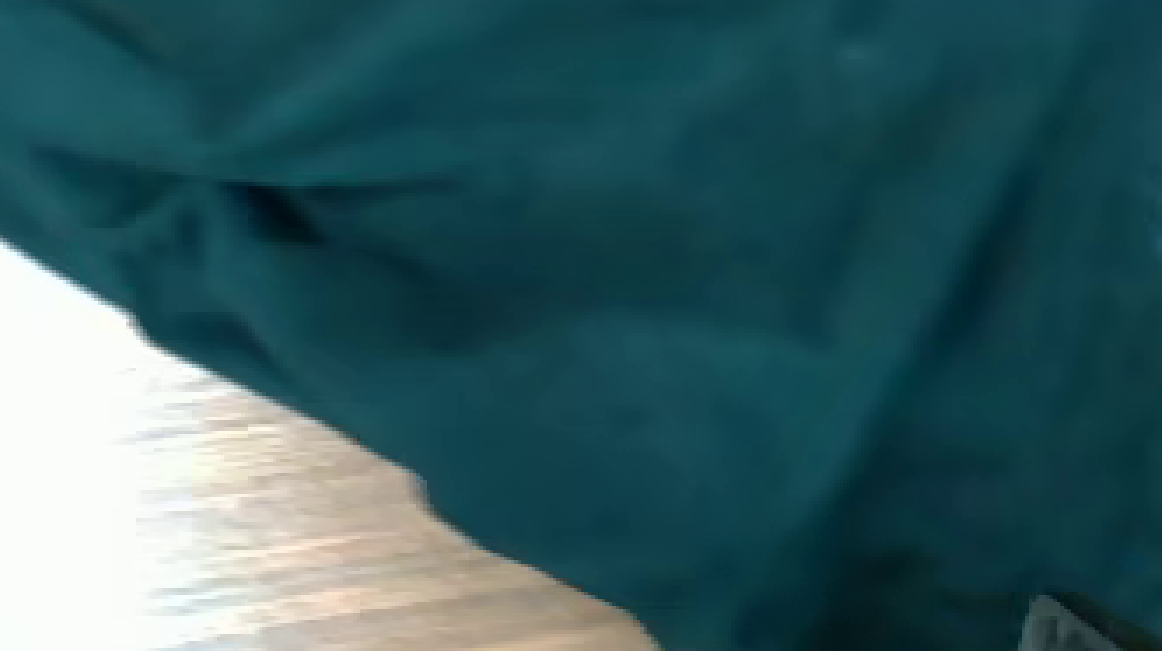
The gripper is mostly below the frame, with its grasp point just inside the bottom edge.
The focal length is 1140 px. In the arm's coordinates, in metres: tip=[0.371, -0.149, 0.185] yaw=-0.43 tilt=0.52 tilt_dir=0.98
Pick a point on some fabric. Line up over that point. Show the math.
Fabric: at (694, 47)
Where the gripper would land: (401, 428)
Offset right in the picture ≈ 0.072 m
Offset up in the picture ≈ 0.096 m
Picture right, in the arm's axes = (cos(yaw), sin(yaw)) = (cos(-0.43), sin(-0.43)) = (0.909, -0.417)
Picture up, in the arm's axes = (-sin(yaw), cos(yaw)) = (0.417, 0.909)
Move = offset right * picture right + offset up * picture up = 0.072 * (0.909, -0.417) + 0.096 * (0.417, 0.909) = (0.105, 0.057) m
New position = tip + move = (0.371, -0.149) + (0.105, 0.057) = (0.476, -0.092) m
Distance to move = sqrt(0.105^2 + 0.057^2) = 0.119 m
Lined up to begin with (within 0.02 m)? 0.119 >= 0.02, so no
